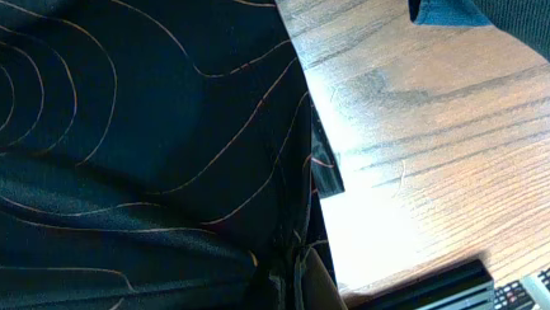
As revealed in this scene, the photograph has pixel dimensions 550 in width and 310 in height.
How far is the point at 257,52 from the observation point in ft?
0.572

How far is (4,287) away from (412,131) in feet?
0.759

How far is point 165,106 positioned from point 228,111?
0.027 m

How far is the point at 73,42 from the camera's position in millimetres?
164

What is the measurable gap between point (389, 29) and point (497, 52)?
64 mm

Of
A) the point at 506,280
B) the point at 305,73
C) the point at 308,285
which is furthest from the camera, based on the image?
the point at 506,280

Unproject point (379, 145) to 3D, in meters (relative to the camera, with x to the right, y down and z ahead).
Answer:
(0.059, -0.006, 0.231)

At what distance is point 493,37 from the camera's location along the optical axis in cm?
19.8

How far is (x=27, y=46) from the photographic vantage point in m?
0.163

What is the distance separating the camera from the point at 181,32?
16.5 centimetres

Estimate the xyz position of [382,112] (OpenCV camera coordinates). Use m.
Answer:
(0.057, -0.023, 0.216)

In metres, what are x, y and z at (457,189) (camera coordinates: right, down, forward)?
(0.120, 0.023, 0.268)

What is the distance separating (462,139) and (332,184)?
8.2 cm

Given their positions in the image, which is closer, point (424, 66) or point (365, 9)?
point (365, 9)

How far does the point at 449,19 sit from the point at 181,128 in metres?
0.123

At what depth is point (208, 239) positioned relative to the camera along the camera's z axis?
0.212 metres

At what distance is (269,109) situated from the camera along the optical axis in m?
0.190

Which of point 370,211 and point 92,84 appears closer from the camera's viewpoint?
point 92,84

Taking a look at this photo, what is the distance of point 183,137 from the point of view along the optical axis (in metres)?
0.193

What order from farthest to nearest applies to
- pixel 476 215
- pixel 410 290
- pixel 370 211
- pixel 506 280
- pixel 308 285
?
pixel 506 280
pixel 410 290
pixel 476 215
pixel 370 211
pixel 308 285

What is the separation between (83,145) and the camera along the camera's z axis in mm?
189

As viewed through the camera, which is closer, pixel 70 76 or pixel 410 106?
pixel 70 76

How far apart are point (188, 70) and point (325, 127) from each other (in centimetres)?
7.9
